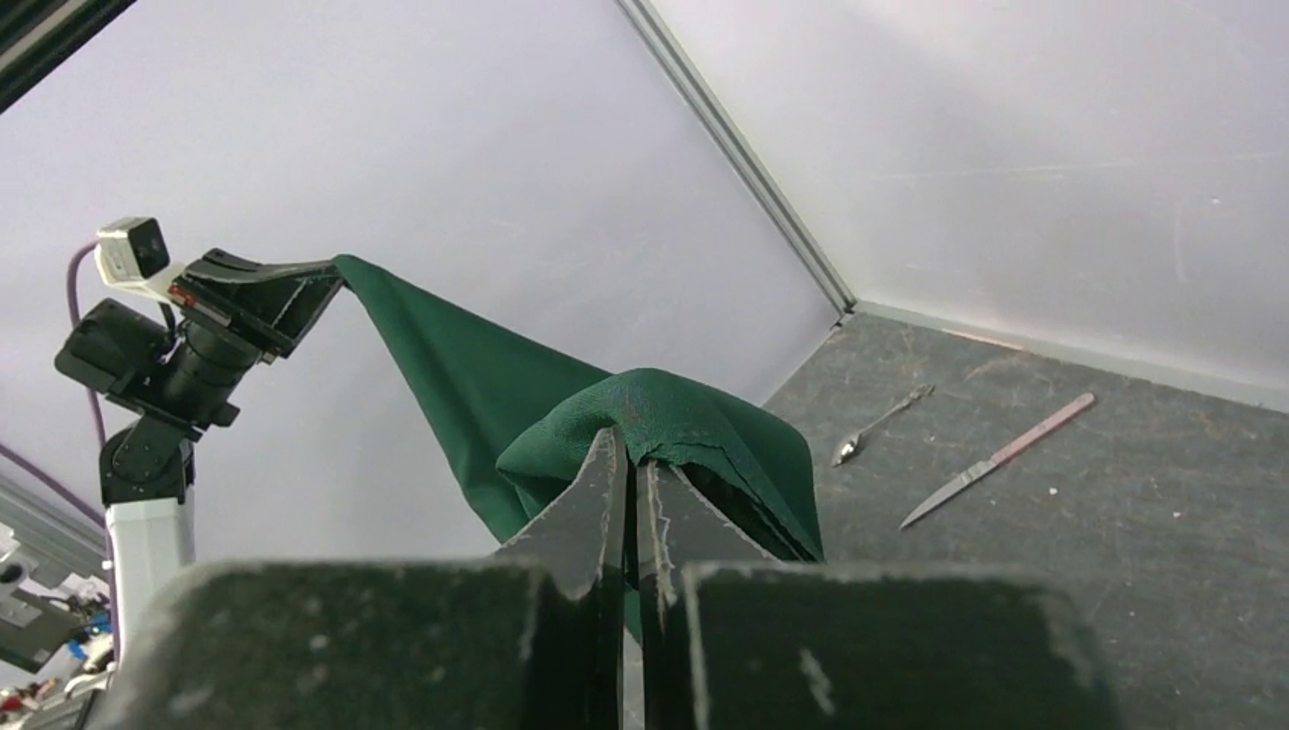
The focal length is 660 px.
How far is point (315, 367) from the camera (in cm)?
89.5
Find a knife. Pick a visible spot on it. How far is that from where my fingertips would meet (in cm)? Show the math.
Where the fingertips would meet: pixel (633, 441), depth ≈ 15.0 cm
Knife: pixel (996, 460), depth ≈ 69.0 cm
Ahead = object depth − fingertip depth = 69.0 − 15.0 = 54.0 cm
Right of the fingertips ≈ 37.7 cm
Down from the fingertips ≈ 8.1 cm
Total distance = √(ahead² + right² + down²) = √(54.0² + 37.7² + 8.1²) = 66.4 cm
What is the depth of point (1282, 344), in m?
0.54
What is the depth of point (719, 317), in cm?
107.5
